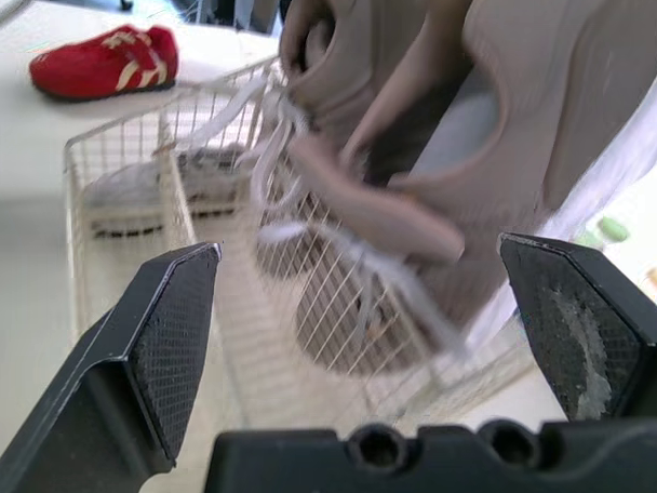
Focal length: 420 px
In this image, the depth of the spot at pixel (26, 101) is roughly 44.8 centimeters.
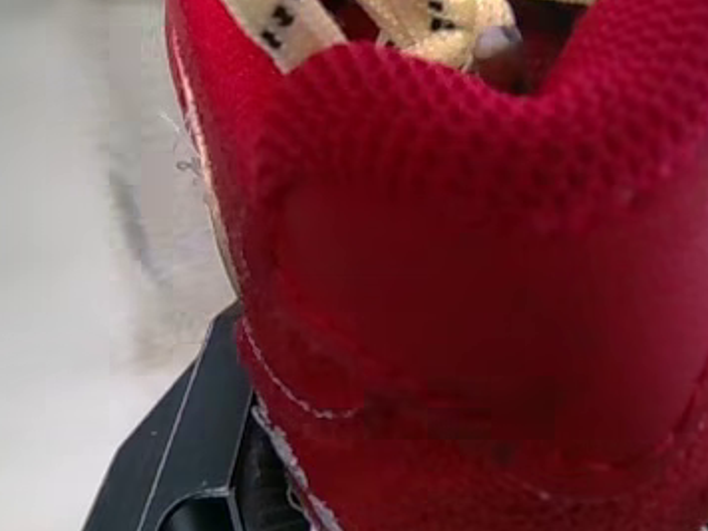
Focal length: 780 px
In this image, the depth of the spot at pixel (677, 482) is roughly 6.1 centimeters.
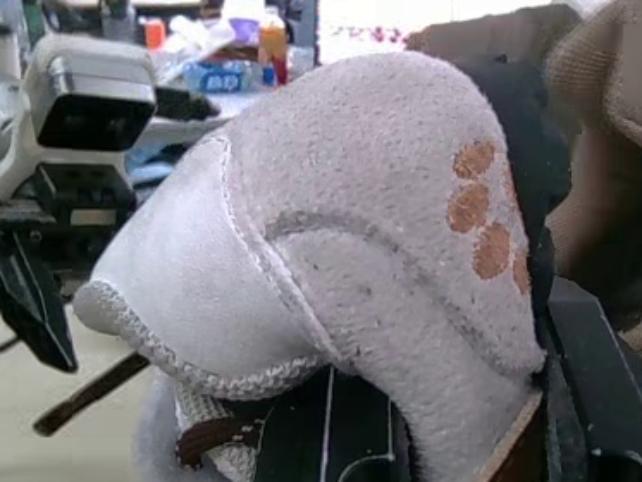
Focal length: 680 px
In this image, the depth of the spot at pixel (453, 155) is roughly 6.7 centimeters.
